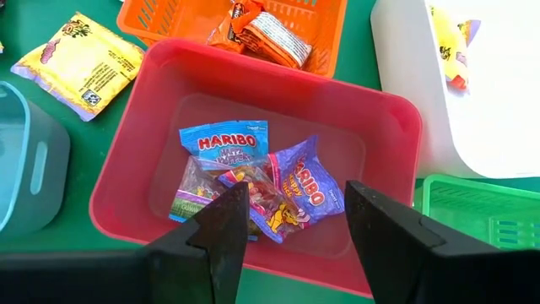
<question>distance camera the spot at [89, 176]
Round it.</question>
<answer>22 centimeters.</answer>
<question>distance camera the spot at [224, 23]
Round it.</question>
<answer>23 centimeters.</answer>
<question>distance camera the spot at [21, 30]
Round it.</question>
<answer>23 centimeters.</answer>
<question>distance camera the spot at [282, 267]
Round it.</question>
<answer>16 centimeters.</answer>
